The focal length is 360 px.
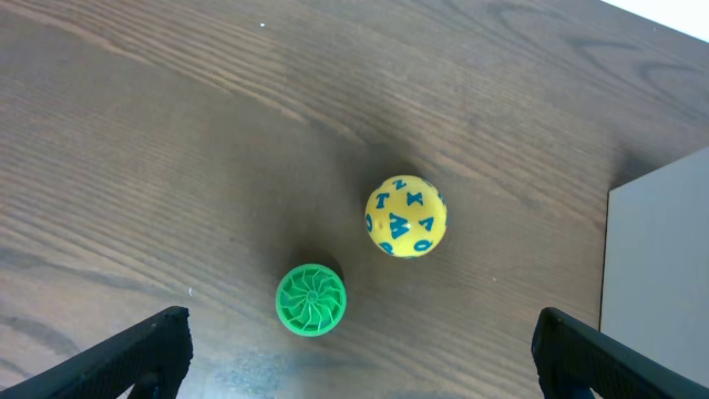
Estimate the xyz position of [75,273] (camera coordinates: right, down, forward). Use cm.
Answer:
(-21.0, 5.4, 26.5)

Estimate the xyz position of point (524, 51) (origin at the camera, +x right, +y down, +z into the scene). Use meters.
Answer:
(0.199, -0.178, 0.427)

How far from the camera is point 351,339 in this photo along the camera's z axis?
28.2 cm

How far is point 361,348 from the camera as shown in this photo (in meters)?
0.28

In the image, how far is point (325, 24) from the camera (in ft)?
1.28

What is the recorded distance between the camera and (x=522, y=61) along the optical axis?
420 mm

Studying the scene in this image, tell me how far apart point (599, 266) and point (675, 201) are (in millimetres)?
85

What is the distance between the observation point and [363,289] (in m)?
0.30

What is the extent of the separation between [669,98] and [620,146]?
12.0 cm

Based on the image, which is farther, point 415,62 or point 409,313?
point 415,62

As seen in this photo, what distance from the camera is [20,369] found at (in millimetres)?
240

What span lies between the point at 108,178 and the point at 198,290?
122 mm

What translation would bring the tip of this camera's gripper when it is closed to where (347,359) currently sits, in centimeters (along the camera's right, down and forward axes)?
(-0.7, 8.9, 18.1)

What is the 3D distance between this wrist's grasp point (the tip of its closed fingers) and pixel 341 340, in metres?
0.20

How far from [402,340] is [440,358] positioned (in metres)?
0.03

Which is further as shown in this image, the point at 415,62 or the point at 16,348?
the point at 415,62

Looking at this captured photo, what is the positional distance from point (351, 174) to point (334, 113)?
67 millimetres

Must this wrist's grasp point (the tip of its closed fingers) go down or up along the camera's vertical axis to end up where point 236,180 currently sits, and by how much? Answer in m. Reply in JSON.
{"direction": "up", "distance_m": 0.051}

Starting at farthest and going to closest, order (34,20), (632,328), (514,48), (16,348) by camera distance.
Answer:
1. (514,48)
2. (34,20)
3. (632,328)
4. (16,348)

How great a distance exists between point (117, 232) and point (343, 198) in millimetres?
183

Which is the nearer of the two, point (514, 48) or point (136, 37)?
point (136, 37)

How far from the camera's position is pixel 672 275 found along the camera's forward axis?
10.52 inches

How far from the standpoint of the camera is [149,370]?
7.9 cm

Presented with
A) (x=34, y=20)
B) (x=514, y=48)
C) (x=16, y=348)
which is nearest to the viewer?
(x=16, y=348)

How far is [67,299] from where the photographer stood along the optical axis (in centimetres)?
25.8

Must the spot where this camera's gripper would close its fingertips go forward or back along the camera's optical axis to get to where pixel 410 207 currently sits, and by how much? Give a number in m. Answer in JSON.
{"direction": "forward", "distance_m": 0.163}

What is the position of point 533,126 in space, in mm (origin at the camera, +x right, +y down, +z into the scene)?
(190, -80, 388)
